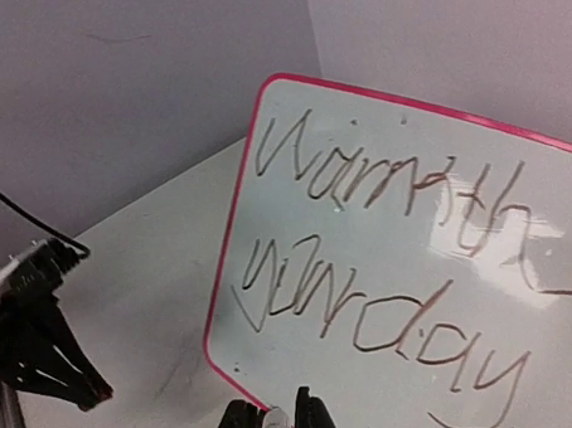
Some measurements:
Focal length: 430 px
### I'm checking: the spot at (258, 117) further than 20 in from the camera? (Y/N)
N

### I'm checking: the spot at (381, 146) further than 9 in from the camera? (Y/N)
Y

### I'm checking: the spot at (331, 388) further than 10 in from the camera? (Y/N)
Y

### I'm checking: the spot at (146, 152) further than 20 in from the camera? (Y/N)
Y

